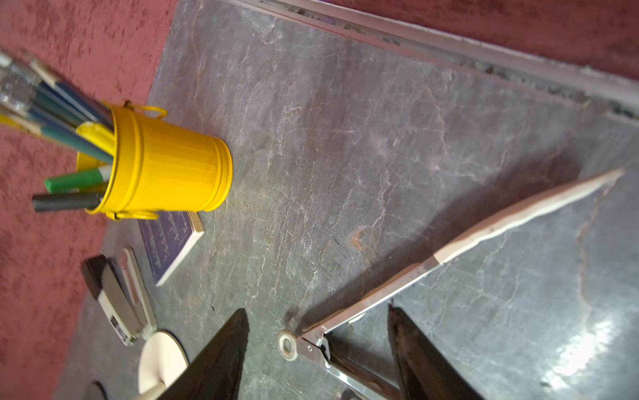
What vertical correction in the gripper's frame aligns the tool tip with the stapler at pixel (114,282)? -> Down 178 mm.
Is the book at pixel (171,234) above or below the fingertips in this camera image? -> Above.
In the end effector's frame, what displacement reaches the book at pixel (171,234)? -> Left 206 mm / down 100 mm / forward 197 mm.
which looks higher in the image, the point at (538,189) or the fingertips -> The point at (538,189).
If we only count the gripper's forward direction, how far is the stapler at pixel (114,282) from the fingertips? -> 188 mm.
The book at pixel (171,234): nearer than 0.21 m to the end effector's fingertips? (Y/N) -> N.
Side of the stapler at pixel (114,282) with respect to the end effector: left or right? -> Left.
